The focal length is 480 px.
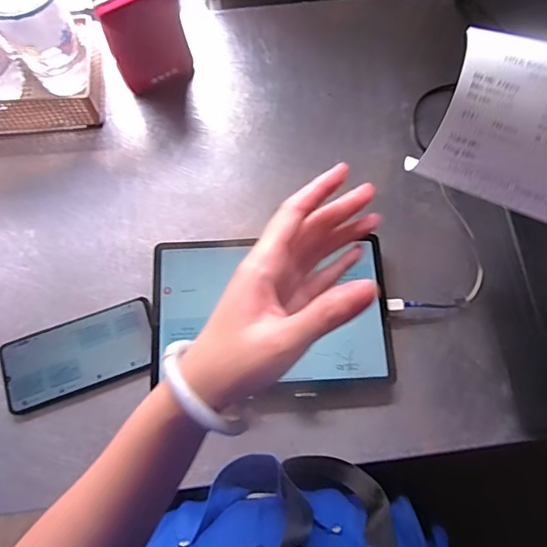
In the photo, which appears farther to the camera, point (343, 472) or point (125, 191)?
point (125, 191)

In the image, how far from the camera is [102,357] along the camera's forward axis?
52.7 cm

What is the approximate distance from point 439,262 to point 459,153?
0.379 m

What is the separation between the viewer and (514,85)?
206 mm

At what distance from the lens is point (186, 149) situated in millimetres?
606

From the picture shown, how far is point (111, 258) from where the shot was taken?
563 mm

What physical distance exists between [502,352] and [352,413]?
0.179m

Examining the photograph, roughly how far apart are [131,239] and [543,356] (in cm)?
47.5

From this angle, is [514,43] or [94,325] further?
[94,325]

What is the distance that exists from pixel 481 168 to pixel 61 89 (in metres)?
0.602

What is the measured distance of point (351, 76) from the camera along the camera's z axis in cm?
63.1

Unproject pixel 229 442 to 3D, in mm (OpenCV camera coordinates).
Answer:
(-45, 171, 512)

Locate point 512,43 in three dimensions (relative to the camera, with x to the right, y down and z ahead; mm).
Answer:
(106, -104, 208)

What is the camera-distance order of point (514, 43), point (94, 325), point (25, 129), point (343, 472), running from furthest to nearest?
point (25, 129), point (94, 325), point (343, 472), point (514, 43)

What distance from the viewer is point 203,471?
0.503m

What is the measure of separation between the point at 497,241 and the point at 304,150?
25.4cm

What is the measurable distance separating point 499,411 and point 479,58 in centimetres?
42.2

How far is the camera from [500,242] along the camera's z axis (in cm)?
55.8

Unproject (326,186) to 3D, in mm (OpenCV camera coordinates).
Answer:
(31, -53, 281)

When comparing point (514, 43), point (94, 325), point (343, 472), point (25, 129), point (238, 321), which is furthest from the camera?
point (25, 129)

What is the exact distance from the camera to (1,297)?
0.552 meters

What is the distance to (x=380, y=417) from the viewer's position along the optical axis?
0.521 m

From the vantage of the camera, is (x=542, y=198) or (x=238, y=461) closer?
(x=542, y=198)
